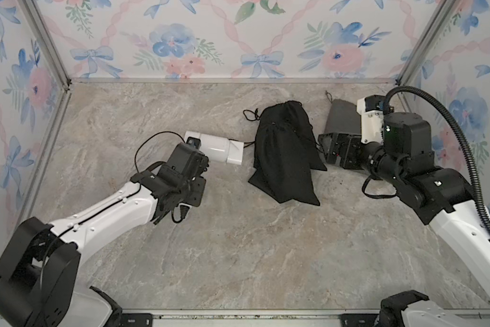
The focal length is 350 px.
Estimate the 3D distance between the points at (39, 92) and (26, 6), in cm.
25.9
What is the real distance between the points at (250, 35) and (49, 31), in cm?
62.6
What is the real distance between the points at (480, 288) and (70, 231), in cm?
91.5
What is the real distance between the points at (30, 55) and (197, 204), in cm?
69.0
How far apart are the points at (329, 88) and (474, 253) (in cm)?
80.0
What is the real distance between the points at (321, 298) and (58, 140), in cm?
84.0
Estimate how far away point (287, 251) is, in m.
0.869
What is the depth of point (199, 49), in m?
1.173
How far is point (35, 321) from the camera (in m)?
0.421
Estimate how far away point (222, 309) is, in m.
0.786
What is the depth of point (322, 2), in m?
1.036
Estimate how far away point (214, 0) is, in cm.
103.8
